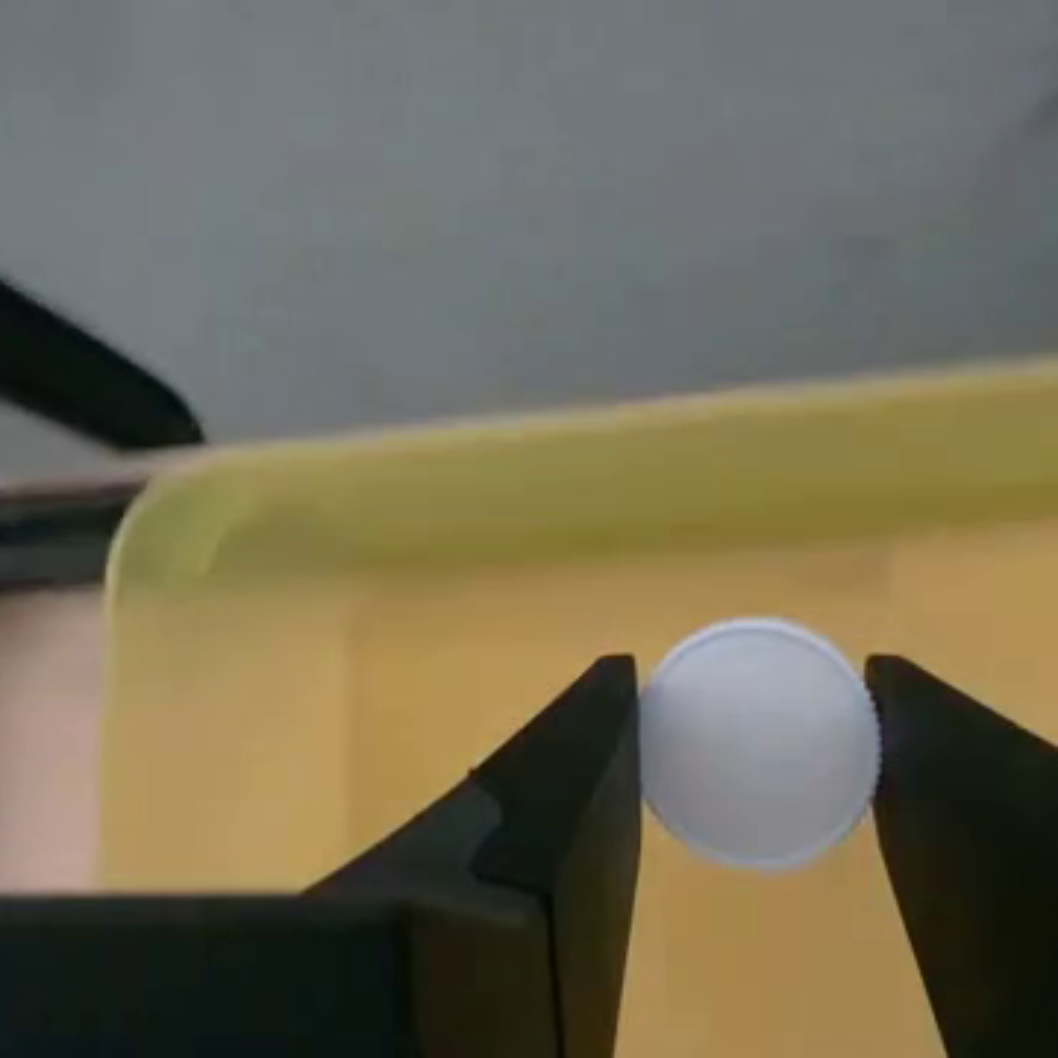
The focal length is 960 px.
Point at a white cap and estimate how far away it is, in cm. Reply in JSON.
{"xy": [759, 724], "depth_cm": 9.7}
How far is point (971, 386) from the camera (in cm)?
13.7
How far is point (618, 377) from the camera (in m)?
1.091
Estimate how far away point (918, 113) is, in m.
1.119
